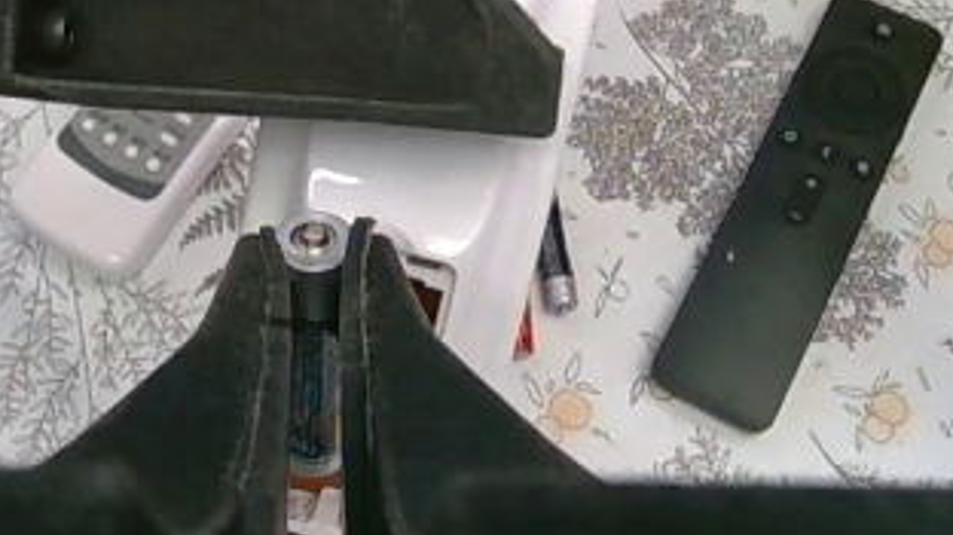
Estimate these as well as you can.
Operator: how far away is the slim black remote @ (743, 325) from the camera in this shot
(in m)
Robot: About 0.361 m from the camera.
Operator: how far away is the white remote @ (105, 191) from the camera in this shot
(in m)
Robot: About 0.404 m from the camera.
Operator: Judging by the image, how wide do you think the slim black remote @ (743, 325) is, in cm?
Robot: It measures about 3.6 cm.
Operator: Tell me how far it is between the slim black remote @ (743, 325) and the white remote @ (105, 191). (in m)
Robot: 0.208 m
